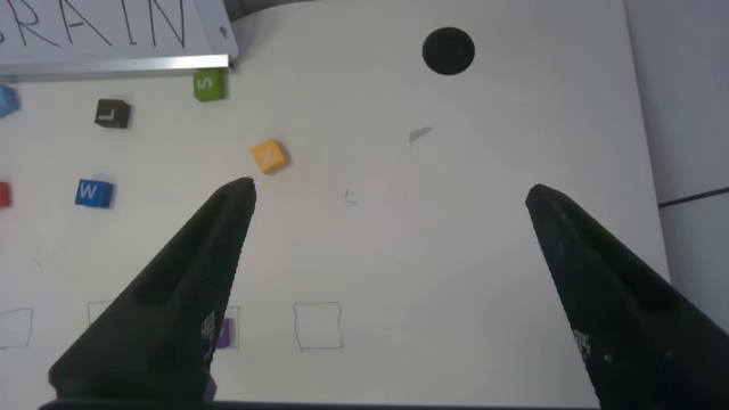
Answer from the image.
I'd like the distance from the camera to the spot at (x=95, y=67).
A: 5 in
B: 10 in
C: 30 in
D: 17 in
D
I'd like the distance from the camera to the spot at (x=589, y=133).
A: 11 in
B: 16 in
B
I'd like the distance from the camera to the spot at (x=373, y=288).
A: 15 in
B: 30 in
A
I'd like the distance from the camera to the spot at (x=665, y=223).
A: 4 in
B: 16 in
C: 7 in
B
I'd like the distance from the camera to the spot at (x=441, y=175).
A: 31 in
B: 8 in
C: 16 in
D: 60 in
C
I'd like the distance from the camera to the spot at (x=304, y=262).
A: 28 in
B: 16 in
B
